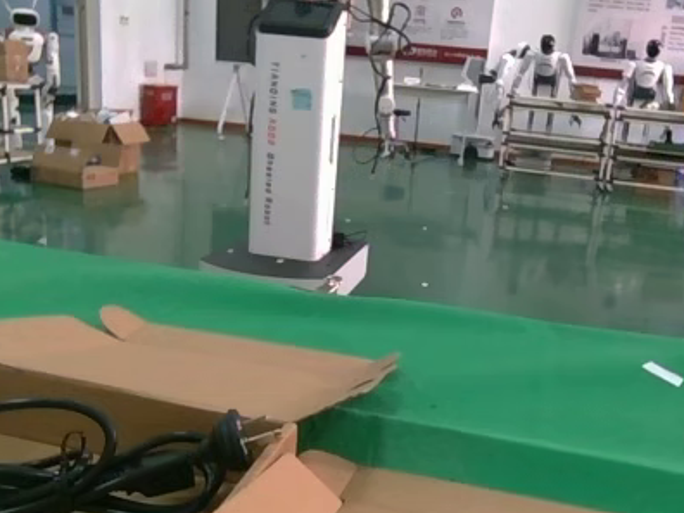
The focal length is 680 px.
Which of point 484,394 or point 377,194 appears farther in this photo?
point 377,194

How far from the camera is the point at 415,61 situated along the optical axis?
6.509 m

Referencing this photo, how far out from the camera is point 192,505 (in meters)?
0.415

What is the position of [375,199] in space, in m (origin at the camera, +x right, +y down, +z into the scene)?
(0.253, -0.413, 4.938)

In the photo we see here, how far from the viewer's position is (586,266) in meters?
3.707

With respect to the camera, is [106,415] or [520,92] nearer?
[106,415]

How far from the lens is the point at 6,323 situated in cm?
60.1

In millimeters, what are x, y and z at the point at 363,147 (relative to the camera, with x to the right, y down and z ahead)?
(215, -1027, 6438)

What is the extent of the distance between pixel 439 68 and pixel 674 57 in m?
2.155

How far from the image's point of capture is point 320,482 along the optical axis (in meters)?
0.425

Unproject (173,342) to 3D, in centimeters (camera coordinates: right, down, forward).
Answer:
(-16.3, 8.5, 67.8)

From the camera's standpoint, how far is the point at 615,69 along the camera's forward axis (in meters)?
6.006

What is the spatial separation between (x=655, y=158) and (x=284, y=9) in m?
4.258

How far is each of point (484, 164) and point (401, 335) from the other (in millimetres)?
5825

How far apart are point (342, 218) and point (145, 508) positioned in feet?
13.255

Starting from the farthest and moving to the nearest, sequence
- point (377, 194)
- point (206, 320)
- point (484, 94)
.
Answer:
1. point (484, 94)
2. point (377, 194)
3. point (206, 320)

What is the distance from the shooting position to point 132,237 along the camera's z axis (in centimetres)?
379.9

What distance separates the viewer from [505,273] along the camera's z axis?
3.530 m

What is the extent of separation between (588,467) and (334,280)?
2112 millimetres

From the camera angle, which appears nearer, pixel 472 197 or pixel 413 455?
pixel 413 455

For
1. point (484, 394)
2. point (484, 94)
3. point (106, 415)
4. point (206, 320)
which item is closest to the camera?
point (106, 415)

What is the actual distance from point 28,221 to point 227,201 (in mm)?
1221

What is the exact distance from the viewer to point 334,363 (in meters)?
0.636
